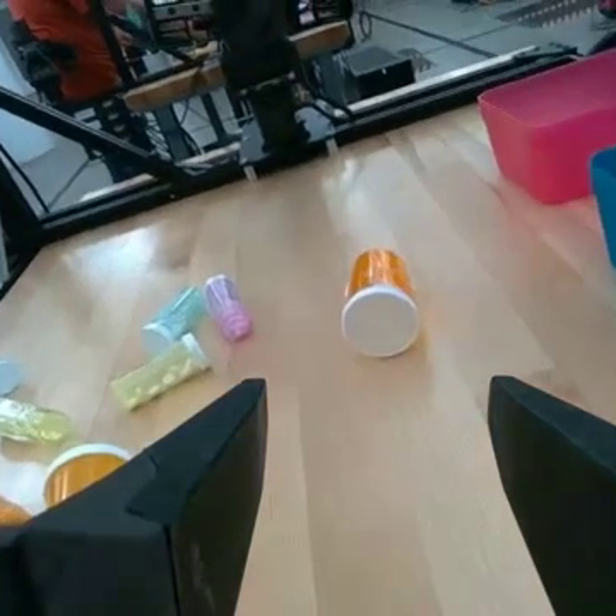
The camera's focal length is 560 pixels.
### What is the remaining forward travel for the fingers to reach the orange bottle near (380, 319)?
Approx. 20.3 cm.

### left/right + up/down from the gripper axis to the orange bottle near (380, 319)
Right 1.4 cm, then down 6.2 cm.

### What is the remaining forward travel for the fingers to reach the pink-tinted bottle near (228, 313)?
Approx. 28.2 cm.

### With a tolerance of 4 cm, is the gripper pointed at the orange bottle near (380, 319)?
No.

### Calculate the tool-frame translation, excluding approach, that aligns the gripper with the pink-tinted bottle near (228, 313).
Left 9.0 cm, then down 9.0 cm.

